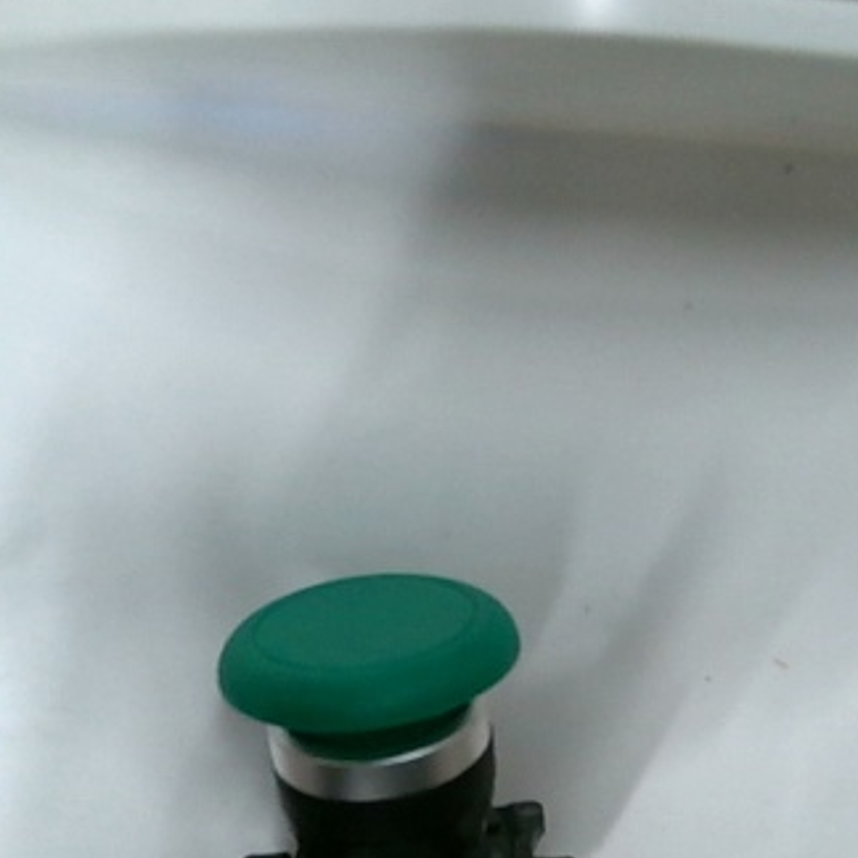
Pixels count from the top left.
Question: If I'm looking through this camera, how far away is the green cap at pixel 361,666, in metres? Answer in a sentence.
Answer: In this image, the depth of the green cap at pixel 361,666 is roughly 0.127 m.

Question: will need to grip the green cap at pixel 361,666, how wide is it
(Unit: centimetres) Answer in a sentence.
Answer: The real-world width of the green cap at pixel 361,666 is close to 3.8 cm.

